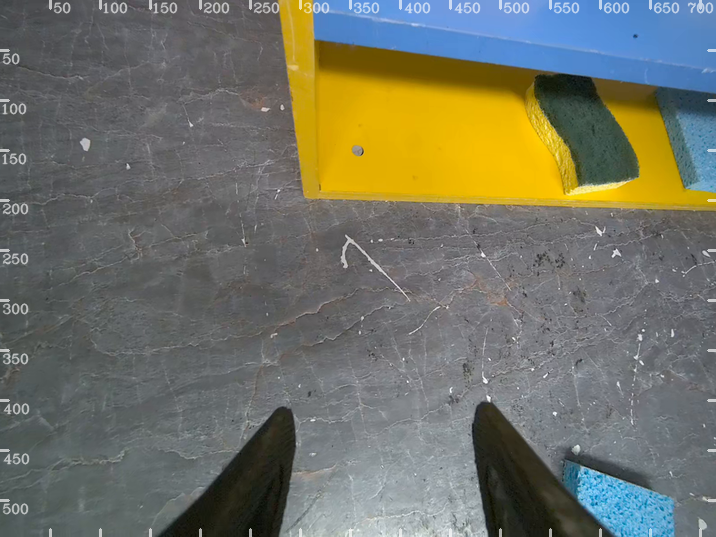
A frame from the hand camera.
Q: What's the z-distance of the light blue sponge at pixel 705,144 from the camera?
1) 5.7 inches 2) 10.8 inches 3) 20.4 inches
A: 2
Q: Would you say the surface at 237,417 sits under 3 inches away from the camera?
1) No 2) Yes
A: 1
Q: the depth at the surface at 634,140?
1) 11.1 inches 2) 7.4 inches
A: 1
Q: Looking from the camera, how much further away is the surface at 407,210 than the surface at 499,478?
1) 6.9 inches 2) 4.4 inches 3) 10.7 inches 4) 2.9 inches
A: 1
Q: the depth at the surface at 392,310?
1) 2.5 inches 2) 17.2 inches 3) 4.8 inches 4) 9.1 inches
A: 4
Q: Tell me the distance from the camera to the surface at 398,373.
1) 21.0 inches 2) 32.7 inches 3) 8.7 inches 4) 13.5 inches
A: 3
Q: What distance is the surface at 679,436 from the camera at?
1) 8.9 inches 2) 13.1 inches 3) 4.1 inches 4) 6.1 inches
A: 1
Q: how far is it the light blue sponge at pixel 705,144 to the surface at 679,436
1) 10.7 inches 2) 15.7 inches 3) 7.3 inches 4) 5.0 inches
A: 1
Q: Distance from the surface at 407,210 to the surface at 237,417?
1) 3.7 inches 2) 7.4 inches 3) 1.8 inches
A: 2
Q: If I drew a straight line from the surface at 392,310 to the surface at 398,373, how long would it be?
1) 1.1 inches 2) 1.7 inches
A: 2
